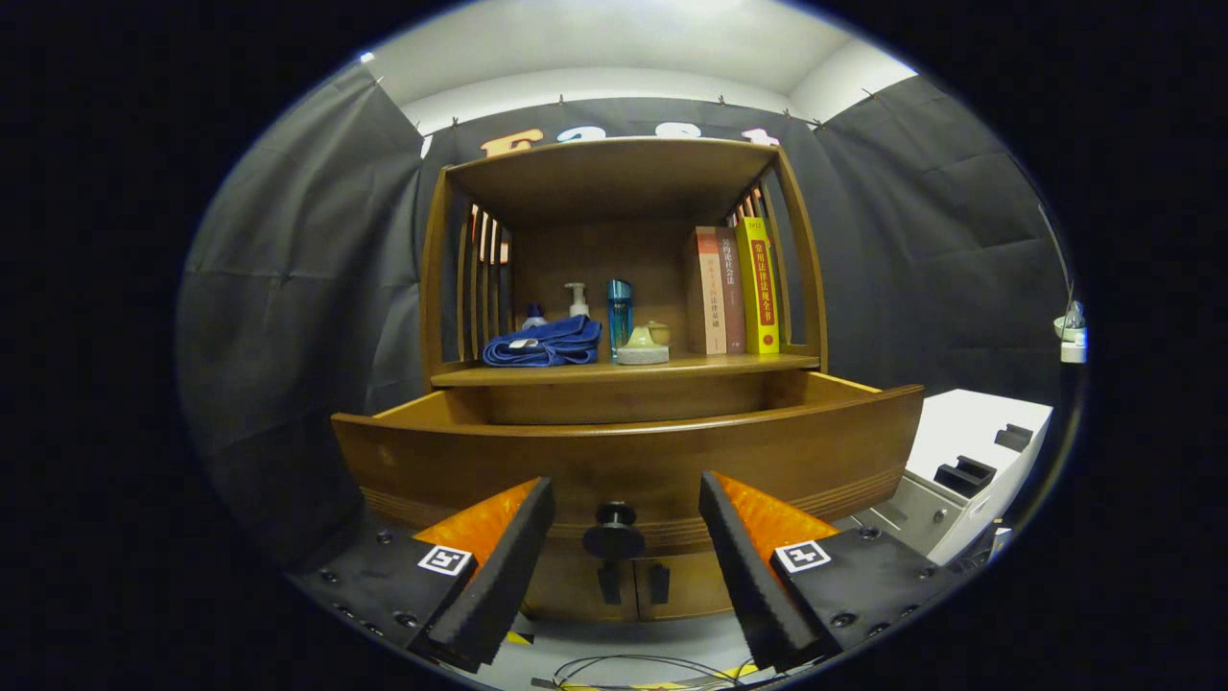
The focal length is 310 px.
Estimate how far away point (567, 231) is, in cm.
74.7
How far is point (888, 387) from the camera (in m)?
0.945
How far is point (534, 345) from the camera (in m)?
0.505
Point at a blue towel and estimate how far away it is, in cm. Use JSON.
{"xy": [552, 344], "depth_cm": 50.7}
